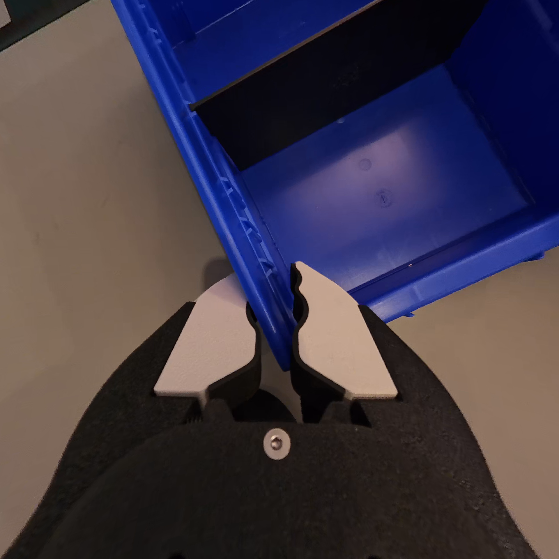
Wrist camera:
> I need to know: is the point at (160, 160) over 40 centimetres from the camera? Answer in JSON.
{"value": false}
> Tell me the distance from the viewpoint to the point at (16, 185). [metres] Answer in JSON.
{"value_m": 0.222}
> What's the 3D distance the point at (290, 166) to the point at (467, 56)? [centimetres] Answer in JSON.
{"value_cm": 14.3}
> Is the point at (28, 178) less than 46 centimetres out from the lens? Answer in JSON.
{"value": true}
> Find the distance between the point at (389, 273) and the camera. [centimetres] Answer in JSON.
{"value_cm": 18.2}
